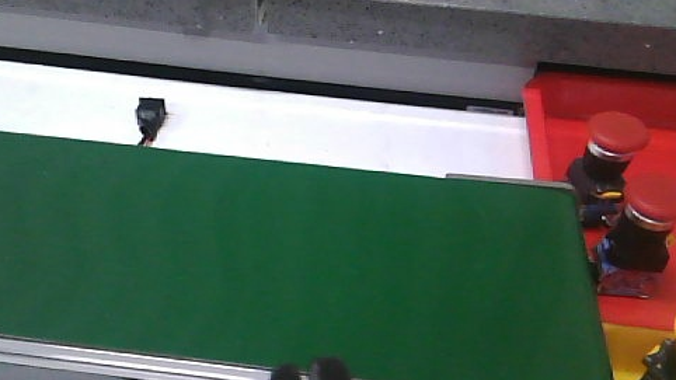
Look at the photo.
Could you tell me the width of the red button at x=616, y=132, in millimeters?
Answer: 34
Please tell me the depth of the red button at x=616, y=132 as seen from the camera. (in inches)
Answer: 17.0
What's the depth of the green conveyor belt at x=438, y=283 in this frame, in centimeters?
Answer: 35.5
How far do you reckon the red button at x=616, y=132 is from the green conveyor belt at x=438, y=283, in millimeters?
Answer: 172
